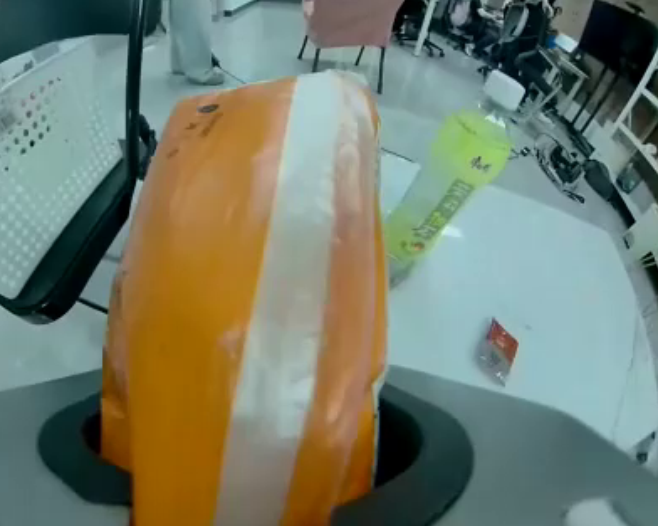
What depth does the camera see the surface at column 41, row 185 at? 6.7 in or so.
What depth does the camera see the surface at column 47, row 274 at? 8.0 in or so.
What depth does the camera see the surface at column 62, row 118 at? 6.6 in or so.
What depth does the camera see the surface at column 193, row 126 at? 2.4 in or so.
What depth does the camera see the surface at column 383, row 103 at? 59.7 in or so.
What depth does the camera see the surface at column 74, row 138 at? 7.9 in or so.
